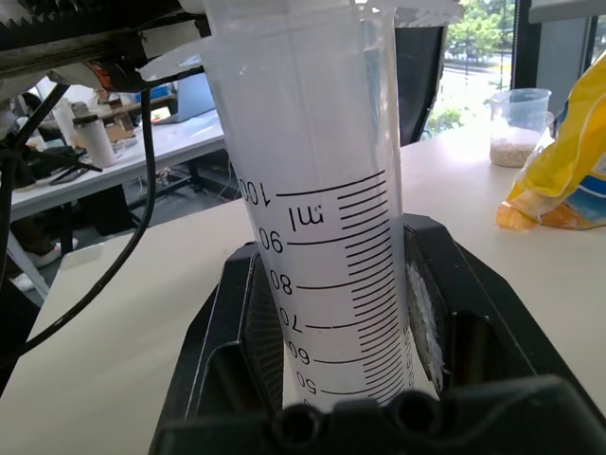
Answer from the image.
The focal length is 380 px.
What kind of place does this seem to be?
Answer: It looks like an office or lab with pale-topped tables and large windows.
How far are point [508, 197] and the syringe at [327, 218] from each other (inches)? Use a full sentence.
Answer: Point [508, 197] and the syringe at [327, 218] are 14.1 inches apart.
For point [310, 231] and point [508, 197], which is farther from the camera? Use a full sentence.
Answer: When point [310, 231] and point [508, 197] are compared by camera distance, the farther is point [508, 197].
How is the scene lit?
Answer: Bright daylight from the windows
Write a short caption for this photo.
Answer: Robot gripper holding a graduated plastic tube
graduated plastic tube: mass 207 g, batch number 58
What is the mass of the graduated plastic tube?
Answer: The graduated plastic tube has a mass of 207 g.
